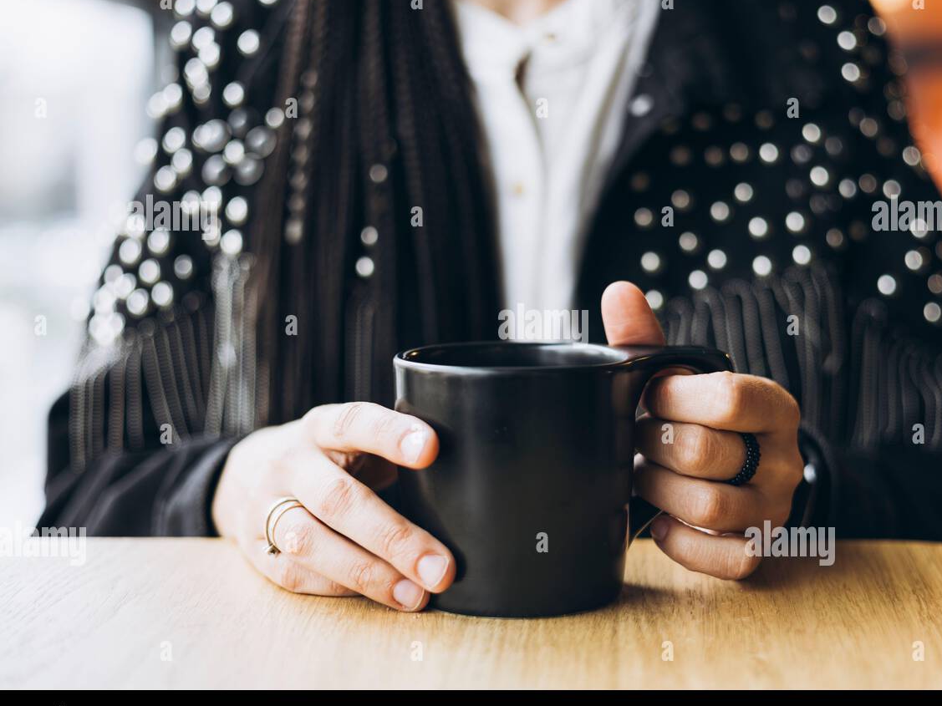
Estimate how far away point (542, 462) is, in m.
0.455
